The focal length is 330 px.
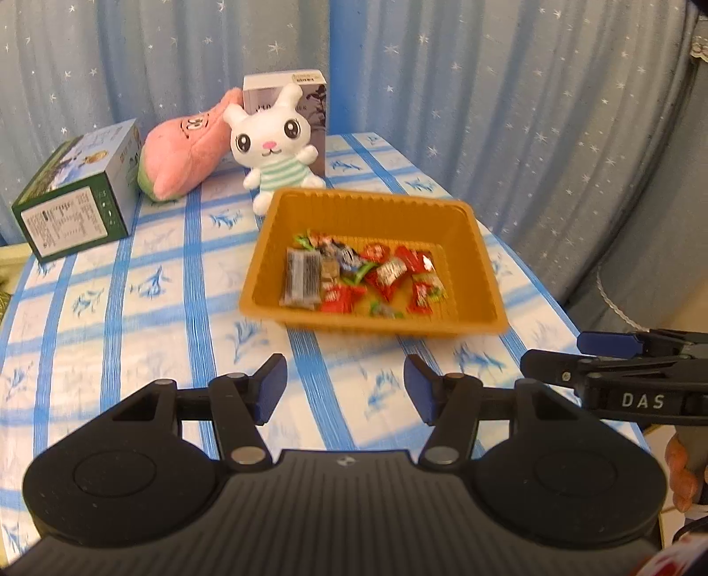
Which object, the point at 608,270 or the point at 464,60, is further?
the point at 608,270

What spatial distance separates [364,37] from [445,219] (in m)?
0.490

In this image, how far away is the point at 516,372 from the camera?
340 millimetres

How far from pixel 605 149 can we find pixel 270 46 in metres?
1.062

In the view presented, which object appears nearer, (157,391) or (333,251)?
(157,391)

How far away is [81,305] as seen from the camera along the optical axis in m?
0.356

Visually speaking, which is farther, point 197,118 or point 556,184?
point 556,184

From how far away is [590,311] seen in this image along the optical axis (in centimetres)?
105.0

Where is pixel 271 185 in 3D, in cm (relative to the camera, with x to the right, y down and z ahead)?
(-11.0, -14.1, 47.1)

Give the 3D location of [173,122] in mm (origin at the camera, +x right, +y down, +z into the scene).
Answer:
(-303, -278, 477)

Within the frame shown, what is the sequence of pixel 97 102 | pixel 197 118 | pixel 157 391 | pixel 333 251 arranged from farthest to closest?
pixel 97 102, pixel 197 118, pixel 333 251, pixel 157 391

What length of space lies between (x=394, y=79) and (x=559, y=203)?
77.2 centimetres

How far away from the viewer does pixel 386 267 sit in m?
0.393

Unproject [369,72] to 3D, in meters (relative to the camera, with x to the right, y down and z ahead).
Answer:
(0.055, -0.482, 0.658)

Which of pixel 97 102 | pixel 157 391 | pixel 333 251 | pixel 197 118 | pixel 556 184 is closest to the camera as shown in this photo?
pixel 157 391

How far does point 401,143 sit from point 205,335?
662 millimetres

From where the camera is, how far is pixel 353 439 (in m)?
0.288

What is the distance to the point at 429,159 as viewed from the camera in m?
0.823

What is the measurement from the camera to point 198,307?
0.376 m

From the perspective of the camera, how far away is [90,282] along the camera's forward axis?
15.13 inches

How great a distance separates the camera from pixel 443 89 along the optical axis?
2.213 feet

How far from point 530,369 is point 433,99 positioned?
0.723 m

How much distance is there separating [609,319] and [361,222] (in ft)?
3.687
